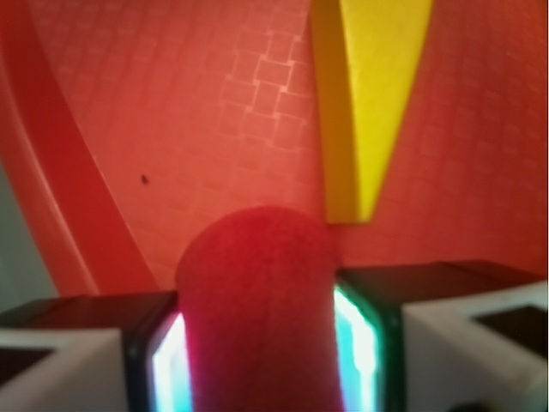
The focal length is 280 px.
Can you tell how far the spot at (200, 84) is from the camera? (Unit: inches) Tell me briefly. The spot at (200, 84) sits 3.6in from the camera.
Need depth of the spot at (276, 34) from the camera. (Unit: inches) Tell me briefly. The distance from the camera to the spot at (276, 34) is 3.6in.
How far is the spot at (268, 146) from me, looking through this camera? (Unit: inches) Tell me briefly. The range from the camera to the spot at (268, 146) is 3.6in.
